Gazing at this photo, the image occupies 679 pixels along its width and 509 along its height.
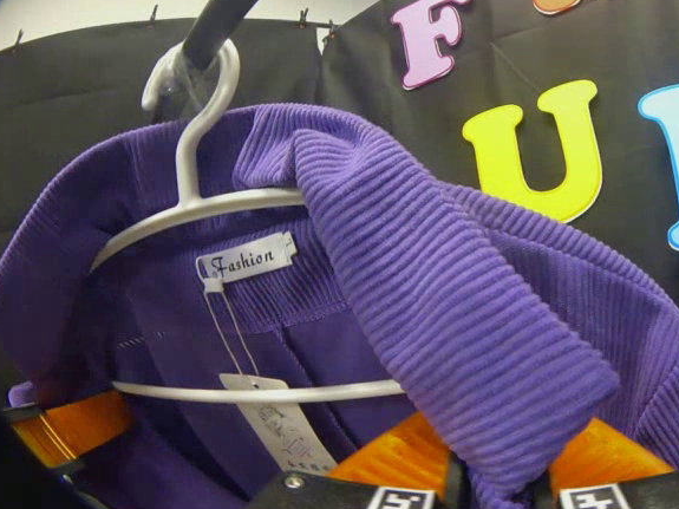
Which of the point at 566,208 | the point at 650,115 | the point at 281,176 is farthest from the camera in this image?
the point at 566,208

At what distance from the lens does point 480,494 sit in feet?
0.295

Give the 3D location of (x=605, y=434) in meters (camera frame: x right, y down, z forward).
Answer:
(0.077, 0.072, 0.089)

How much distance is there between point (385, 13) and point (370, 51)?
0.554 feet

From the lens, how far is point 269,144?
0.524ft

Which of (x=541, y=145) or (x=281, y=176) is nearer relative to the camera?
(x=281, y=176)

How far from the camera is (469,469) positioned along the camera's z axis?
9.6 cm

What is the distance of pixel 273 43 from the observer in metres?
1.344

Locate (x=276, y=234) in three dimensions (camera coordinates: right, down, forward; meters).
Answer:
(-0.031, -0.010, 0.182)

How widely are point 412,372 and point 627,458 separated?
2.82 inches

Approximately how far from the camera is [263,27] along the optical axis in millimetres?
1325

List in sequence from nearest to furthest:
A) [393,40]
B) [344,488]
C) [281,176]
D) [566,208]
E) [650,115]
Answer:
1. [344,488]
2. [281,176]
3. [650,115]
4. [566,208]
5. [393,40]

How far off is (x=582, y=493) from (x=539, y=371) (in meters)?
0.040

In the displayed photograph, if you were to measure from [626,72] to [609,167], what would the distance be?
22.5 centimetres

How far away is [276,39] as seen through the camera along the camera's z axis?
1.355 meters

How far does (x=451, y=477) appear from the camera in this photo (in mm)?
90

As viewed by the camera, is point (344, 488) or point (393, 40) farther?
point (393, 40)

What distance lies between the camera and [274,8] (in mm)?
1715

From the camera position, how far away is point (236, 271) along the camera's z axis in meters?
0.193

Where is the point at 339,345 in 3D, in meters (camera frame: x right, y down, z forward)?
(-0.003, 0.052, 0.192)

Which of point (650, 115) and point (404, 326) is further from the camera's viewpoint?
point (650, 115)

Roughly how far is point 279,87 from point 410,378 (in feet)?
4.827

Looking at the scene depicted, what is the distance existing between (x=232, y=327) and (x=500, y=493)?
5.91 inches
